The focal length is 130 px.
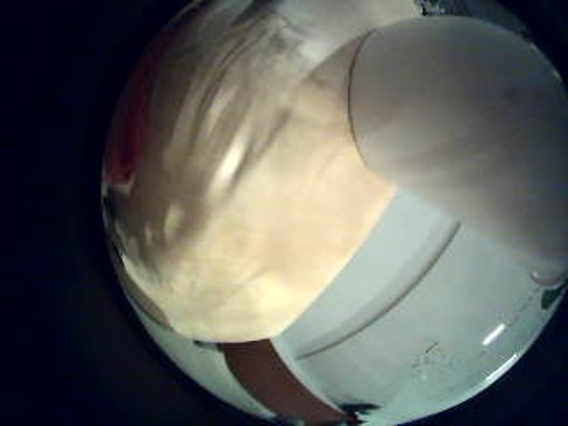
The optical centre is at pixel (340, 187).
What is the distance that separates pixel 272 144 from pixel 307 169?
30mm

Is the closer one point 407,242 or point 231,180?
point 231,180

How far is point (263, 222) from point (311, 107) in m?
0.084

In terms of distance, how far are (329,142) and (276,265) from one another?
0.124m

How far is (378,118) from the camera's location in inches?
2.72

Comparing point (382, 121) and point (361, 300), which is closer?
point (382, 121)

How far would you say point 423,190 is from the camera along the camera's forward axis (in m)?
0.083

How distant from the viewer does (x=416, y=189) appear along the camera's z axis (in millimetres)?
89

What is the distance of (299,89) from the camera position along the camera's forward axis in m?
0.063

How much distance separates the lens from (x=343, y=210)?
0.138 m

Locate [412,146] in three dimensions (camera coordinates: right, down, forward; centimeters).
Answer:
(3.7, -2.1, 6.2)

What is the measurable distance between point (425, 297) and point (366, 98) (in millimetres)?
710

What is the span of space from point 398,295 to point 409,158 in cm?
68.9

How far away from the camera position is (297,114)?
0.069m

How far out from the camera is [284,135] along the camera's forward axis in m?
0.071

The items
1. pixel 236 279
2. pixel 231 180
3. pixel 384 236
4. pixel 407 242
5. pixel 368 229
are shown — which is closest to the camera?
pixel 231 180

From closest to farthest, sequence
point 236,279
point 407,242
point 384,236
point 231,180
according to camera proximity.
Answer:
point 231,180
point 236,279
point 407,242
point 384,236

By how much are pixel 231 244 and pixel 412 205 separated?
63.1 centimetres

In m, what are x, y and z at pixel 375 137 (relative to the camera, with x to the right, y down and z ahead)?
(0.022, -0.032, 0.080)

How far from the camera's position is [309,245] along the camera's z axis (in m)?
0.130

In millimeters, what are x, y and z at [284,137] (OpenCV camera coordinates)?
(-33, -29, 72)

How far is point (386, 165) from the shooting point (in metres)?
0.095

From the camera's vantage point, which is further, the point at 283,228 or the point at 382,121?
the point at 283,228
